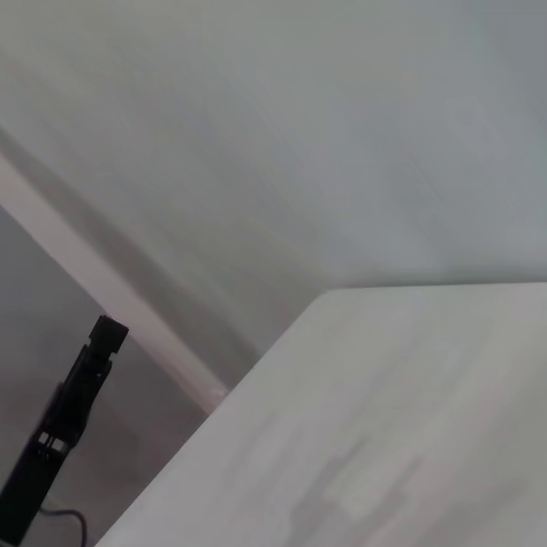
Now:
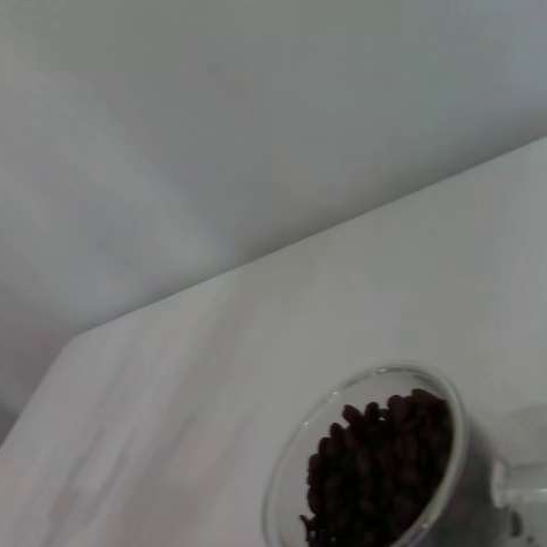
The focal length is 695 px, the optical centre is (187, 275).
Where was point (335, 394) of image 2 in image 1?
out of view
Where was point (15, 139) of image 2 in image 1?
[341, 58]
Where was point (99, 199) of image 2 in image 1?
[427, 148]
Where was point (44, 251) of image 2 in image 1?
[327, 189]
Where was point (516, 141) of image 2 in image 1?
out of view
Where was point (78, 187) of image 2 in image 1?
[405, 128]
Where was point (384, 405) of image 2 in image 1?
out of view
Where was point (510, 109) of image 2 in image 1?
out of view
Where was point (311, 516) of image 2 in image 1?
out of view
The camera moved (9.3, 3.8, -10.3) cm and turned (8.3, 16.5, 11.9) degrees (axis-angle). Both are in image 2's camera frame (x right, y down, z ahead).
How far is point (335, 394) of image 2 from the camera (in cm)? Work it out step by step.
Same point in image 1: out of view, so can't triangulate
Depth by eye: about 27.7 cm
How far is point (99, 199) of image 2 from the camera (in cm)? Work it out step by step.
Same point in image 1: (427, 148)
Lens distortion: small
With the camera's turn undone = (427, 148) rotated by (-8.3, -16.5, -11.9) degrees = (198, 230)
Shift in x = 198 - 99 = 99 px
Pixels from centre = 198 - 187 = 11 px
Depth = (focal length * move right - pixels from centre * move ahead) / shift = (695 * 9.3 - 11 * (-10.3)) / 99 = (6463.5 - (-113.3)) / 99 = 6576.8 / 99 = 66.4 cm
